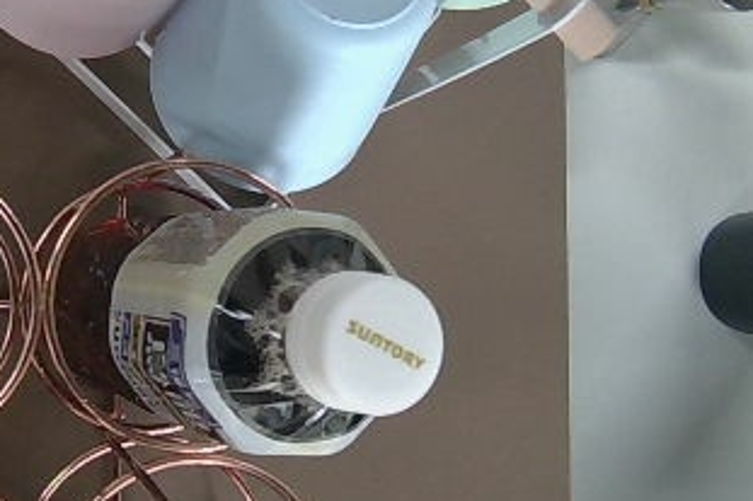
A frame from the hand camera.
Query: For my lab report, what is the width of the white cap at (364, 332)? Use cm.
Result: 3.3 centimeters
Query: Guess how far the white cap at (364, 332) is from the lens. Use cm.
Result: 23.6 centimeters
